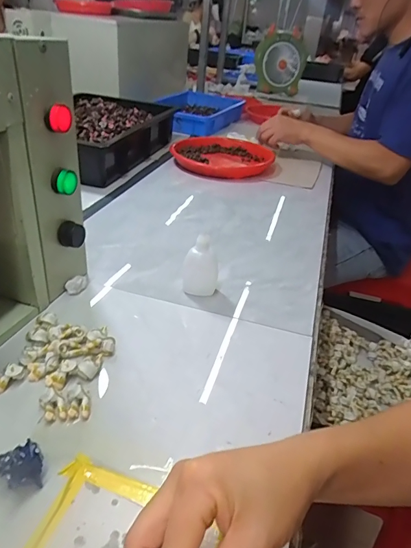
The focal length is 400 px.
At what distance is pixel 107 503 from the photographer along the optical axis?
29.1 centimetres

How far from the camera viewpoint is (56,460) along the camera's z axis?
12.61 inches

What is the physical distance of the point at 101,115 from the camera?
1080mm

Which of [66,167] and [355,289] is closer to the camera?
[66,167]

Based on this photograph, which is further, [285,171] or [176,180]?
[285,171]

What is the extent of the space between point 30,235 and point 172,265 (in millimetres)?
214

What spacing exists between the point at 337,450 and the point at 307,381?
0.157m

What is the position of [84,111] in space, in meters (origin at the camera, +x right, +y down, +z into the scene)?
(-0.333, -0.447, 1.099)

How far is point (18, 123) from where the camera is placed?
1.204 feet

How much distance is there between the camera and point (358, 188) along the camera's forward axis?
3.406ft

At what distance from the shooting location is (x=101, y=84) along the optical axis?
1.320 m

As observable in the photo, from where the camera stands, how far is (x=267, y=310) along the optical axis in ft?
1.674

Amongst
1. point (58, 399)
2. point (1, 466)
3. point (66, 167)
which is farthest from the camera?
point (66, 167)

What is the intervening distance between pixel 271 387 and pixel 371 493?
5.68 inches

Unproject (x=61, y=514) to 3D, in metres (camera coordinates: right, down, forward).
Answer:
(-0.102, 0.171, 0.283)

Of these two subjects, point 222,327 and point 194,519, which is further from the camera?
point 222,327

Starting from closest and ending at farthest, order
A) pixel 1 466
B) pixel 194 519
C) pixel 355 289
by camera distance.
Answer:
pixel 194 519, pixel 1 466, pixel 355 289

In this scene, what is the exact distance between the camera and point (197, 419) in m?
0.362

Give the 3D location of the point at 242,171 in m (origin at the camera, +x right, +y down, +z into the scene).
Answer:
(0.088, -0.240, 0.939)

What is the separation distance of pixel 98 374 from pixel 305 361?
0.222m

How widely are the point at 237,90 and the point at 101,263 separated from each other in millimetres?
1658

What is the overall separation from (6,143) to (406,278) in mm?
1146

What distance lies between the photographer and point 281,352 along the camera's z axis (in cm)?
45.3
